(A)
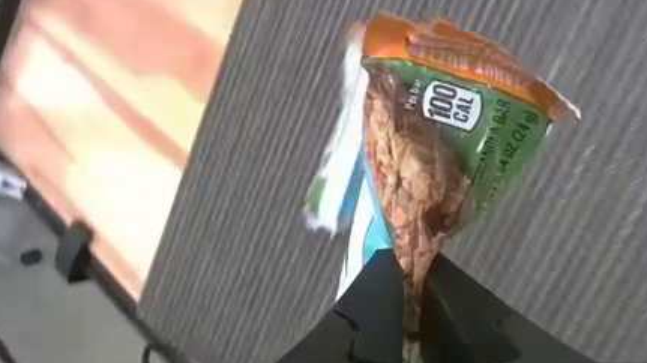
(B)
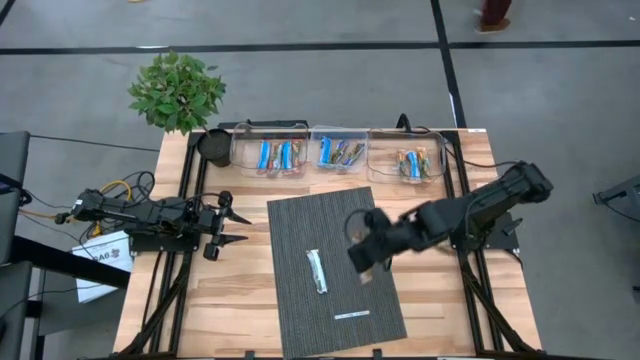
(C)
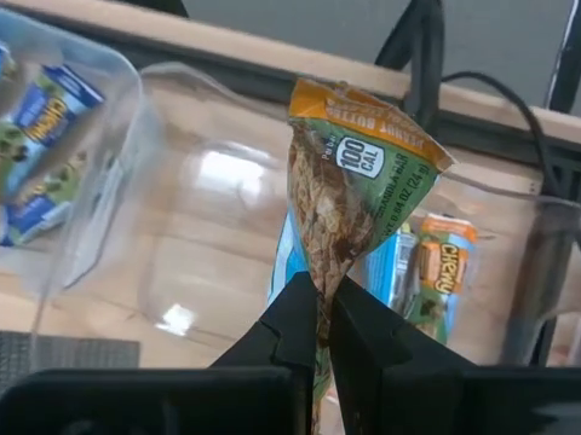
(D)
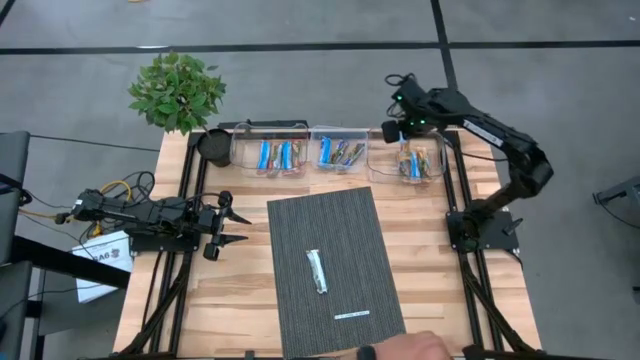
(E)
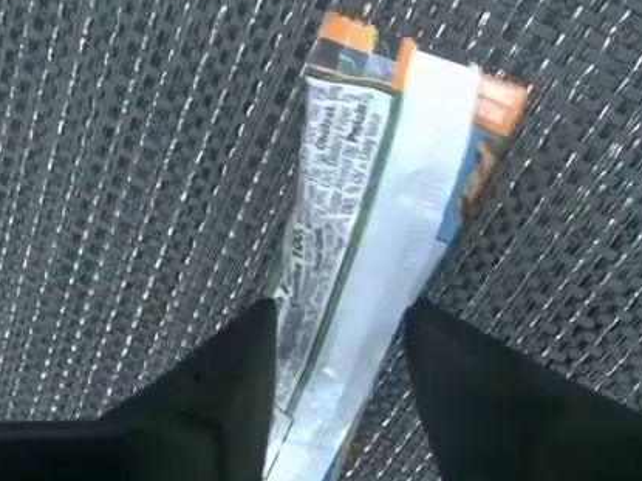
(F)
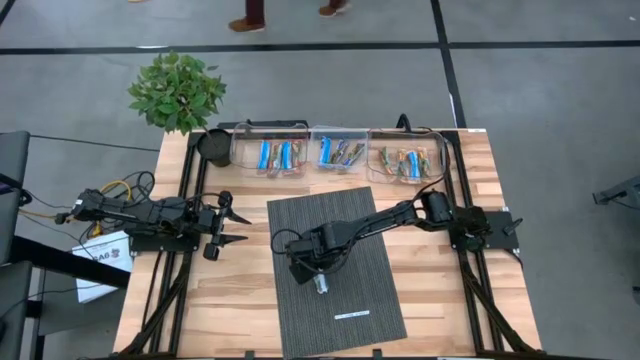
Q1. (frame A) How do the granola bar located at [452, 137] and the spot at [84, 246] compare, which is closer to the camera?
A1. granola bar located at [452, 137]

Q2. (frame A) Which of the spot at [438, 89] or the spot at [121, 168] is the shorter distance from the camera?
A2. spot at [438, 89]

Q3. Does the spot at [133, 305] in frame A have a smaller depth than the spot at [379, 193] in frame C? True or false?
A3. False.

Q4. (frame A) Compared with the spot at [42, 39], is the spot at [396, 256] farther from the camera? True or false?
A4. False.

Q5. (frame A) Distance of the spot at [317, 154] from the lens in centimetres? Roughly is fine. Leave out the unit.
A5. 35

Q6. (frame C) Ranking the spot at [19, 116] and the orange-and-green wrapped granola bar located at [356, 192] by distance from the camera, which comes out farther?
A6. spot at [19, 116]

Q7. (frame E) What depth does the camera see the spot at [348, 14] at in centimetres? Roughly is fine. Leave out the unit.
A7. 10

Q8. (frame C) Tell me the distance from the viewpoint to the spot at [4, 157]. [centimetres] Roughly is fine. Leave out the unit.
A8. 26

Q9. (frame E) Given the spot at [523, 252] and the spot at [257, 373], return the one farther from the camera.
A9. spot at [523, 252]

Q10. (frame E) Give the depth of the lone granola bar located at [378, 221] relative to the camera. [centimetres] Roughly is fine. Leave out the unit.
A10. 10

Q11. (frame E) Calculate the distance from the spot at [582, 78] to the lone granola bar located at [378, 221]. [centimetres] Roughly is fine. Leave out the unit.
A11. 5

